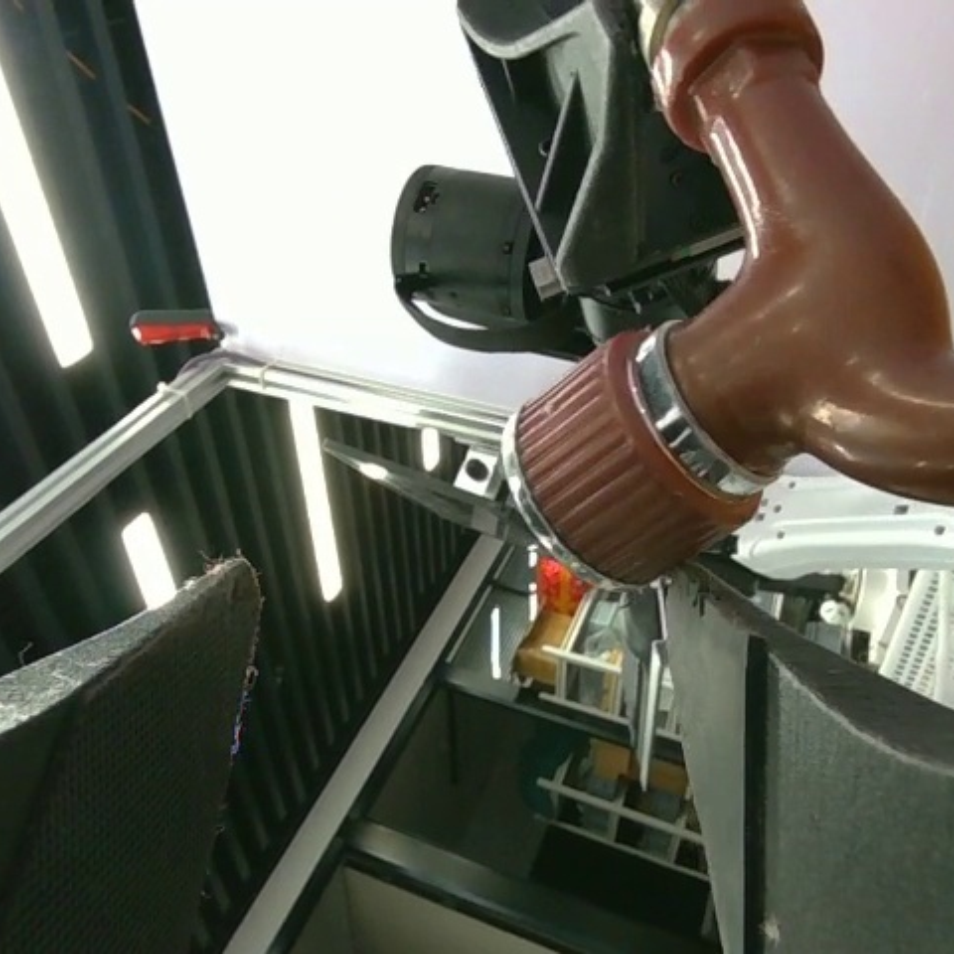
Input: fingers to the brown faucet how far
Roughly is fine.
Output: about 0.07m
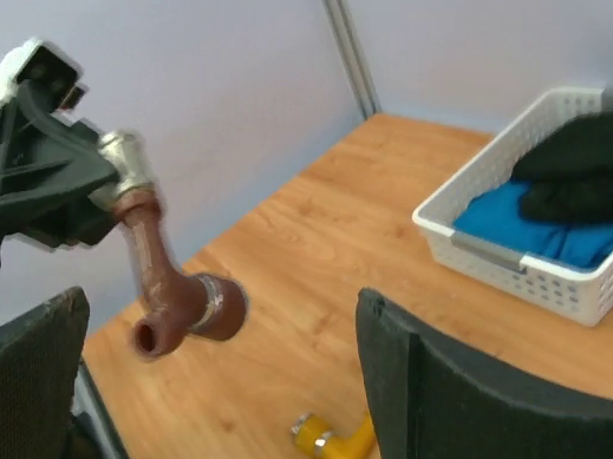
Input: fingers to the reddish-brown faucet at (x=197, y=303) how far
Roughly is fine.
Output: about 0.12m
